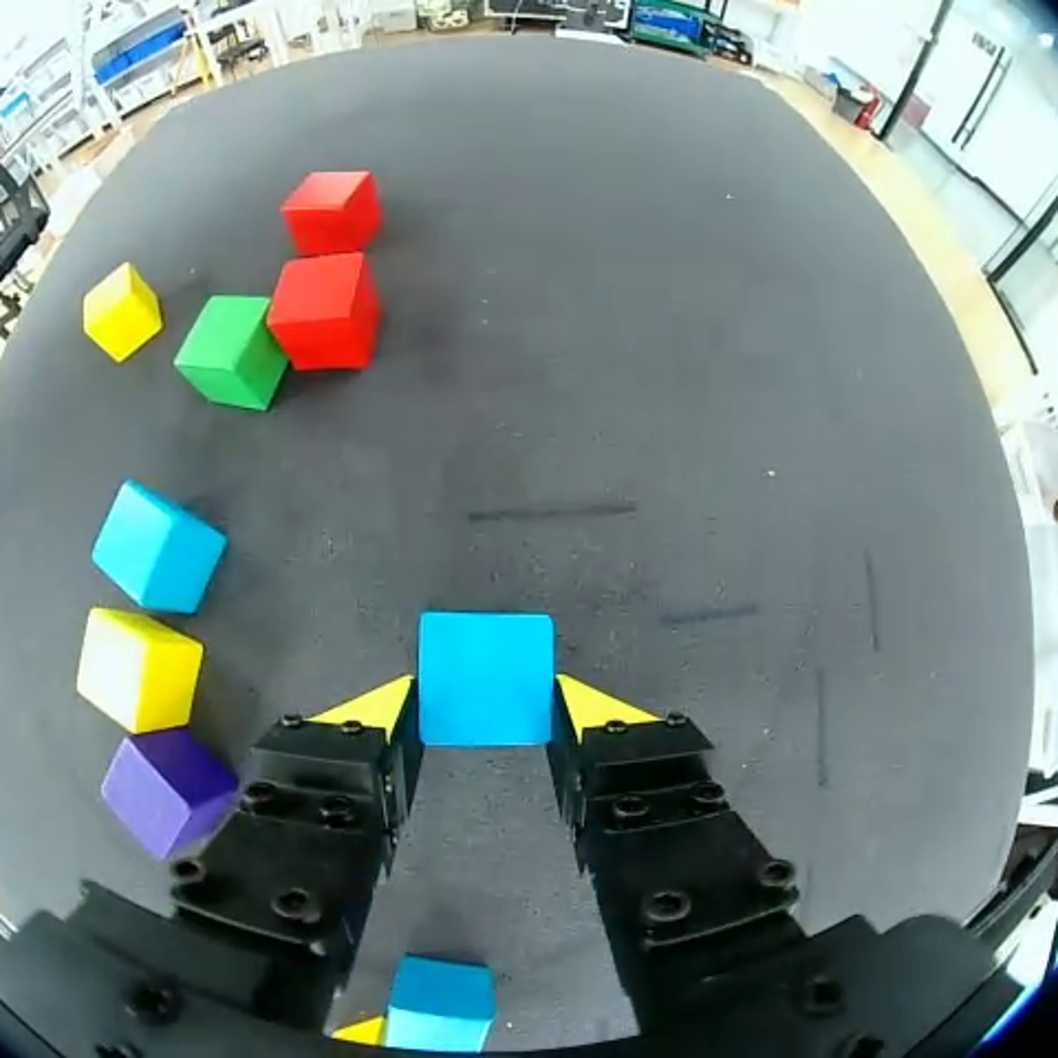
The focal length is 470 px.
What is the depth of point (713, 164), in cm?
20.5
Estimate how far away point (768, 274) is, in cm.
17.7
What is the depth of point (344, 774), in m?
0.065
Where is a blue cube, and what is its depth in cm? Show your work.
Location: (488, 673)
Edge pixels: (417, 678), (554, 678)
Span in pixels = 554 - 417 = 137 px
Real span ≈ 2.9 cm
Depth = focal length * real span / span in pixels = 470 * 2.9 / 137 = 9.9 cm
